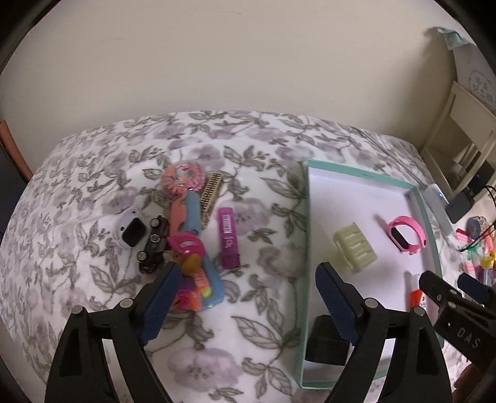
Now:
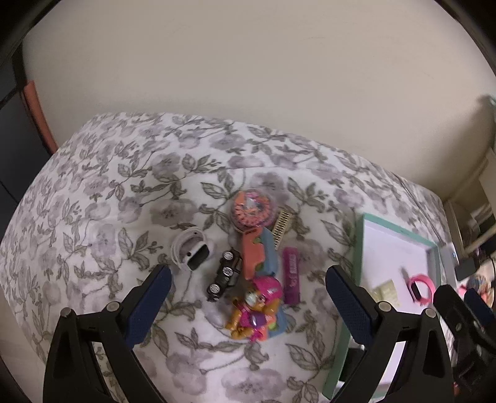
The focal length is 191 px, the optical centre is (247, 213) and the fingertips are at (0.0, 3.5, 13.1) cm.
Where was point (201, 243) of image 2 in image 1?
[133, 217]
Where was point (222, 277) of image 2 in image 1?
[150, 244]
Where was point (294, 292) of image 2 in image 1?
[231, 254]
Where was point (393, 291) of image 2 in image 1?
[359, 234]
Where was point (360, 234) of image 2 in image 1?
[307, 183]
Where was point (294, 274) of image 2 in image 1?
[229, 234]
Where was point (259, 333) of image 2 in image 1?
[186, 299]
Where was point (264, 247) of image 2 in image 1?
[187, 207]
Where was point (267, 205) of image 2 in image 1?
[197, 173]
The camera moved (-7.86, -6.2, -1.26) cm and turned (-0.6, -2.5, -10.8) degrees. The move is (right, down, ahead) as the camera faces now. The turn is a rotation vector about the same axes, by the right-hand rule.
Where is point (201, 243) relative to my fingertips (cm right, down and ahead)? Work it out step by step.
Match in image 1: (133, 217)
Lens distortion: too large to triangulate
Depth by eye ≈ 23.5 cm
Right of the camera ≈ -5.8 cm
Down from the camera ≈ 3.8 cm
From the fingertips = (right, down, depth) - fingertips = (-5.8, 3.8, 23.5) - (0.0, 3.5, 13.1) = (-5.8, 0.3, 10.4) cm
If I closed now, would that point be between the fingertips? no
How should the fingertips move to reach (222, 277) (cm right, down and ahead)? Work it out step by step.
Match in image 1: (150, 244)
Lens distortion: too large to triangulate
Depth by eye ≈ 21.5 cm
Right of the camera ≈ -2.8 cm
Down from the camera ≈ 7.5 cm
From the fingertips = (right, down, depth) - fingertips = (-2.8, 7.5, 21.5) - (0.0, 3.5, 13.1) = (-2.8, 4.0, 8.4) cm
If I closed now, would that point be between the fingertips? no
